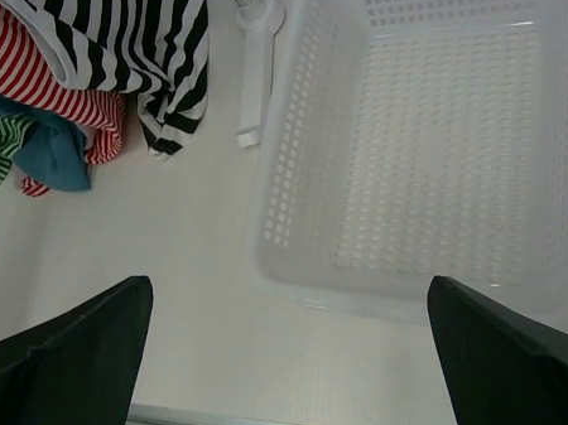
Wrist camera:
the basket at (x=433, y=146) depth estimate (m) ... 0.483
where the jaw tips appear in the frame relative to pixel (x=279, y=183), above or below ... below
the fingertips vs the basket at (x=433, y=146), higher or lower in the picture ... lower
